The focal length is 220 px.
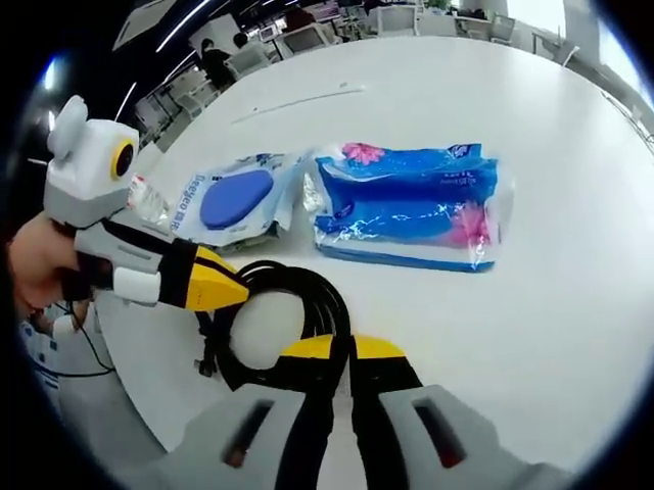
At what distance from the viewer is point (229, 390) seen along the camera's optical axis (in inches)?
4.74

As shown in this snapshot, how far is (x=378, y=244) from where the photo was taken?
140 mm

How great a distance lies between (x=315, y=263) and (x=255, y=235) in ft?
0.171

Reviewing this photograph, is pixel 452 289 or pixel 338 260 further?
pixel 338 260

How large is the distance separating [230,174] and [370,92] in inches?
9.26

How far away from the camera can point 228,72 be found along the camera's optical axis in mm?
2149

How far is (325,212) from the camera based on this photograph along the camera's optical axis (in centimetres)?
15.5

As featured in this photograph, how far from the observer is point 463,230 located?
122mm

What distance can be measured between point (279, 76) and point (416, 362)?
74.0cm

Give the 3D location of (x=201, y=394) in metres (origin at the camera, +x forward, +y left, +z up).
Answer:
(0.122, 0.121, -0.139)

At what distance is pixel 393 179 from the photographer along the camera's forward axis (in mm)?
134

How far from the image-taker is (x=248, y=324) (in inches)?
5.73

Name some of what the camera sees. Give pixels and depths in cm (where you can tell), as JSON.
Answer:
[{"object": "wipes pack", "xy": [237, 199], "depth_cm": 20.5}, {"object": "cable", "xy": [274, 312]}]

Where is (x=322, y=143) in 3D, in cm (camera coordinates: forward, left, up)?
(22.8, 1.9, 10.7)

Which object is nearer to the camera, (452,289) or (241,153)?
(452,289)

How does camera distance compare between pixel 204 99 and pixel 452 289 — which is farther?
pixel 204 99

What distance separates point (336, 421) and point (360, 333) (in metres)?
0.061

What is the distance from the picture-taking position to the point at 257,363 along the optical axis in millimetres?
128
